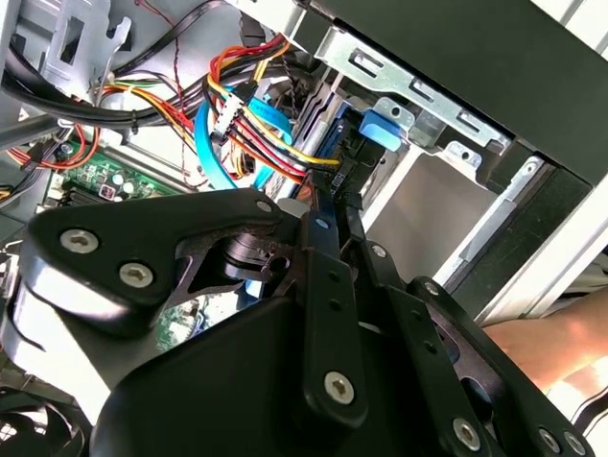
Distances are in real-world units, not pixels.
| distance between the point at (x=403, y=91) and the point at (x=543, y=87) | 0.050 m |
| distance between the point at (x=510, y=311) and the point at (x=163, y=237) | 0.423 m |
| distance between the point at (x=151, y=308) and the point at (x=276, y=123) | 0.151 m |
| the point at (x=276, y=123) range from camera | 0.199 m |
